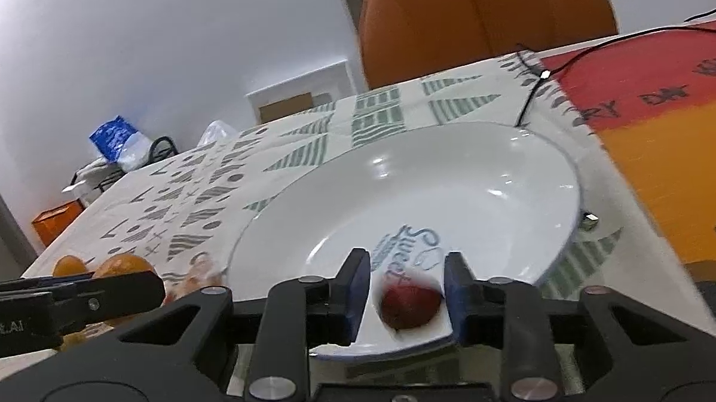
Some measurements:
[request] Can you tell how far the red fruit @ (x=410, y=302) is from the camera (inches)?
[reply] About 4.8in.
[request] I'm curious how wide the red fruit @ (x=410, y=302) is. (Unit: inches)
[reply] About 0.7in.
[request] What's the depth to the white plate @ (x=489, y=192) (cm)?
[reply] About 28.2cm.
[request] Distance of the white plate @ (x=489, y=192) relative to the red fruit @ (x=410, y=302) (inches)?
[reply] About 6.7in.
